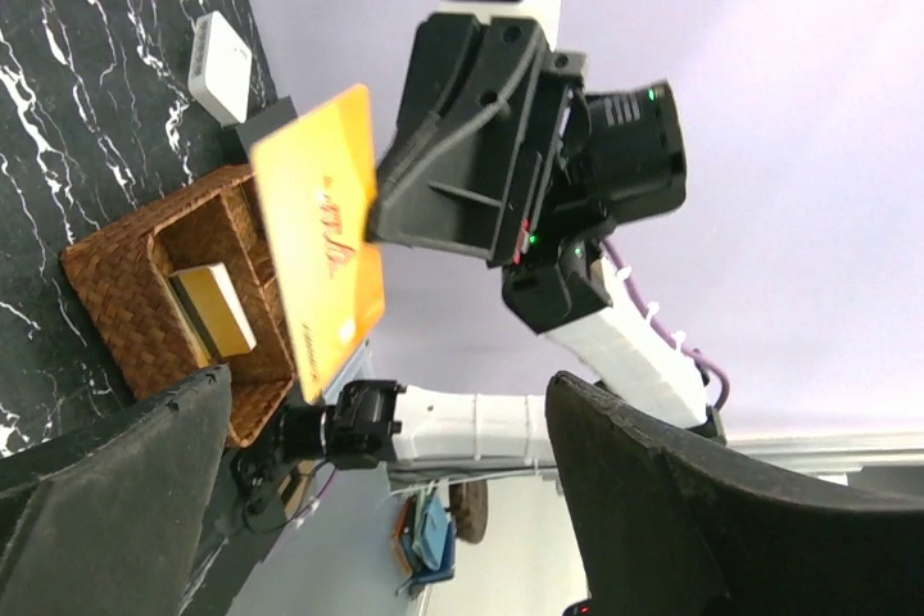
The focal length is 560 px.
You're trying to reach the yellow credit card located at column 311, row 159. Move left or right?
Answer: Left
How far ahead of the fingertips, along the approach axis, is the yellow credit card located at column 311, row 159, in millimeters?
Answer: 43 millimeters
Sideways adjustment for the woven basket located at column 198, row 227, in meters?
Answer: 0.167 meters to the left
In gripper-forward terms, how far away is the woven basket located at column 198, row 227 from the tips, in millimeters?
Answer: 281 millimeters
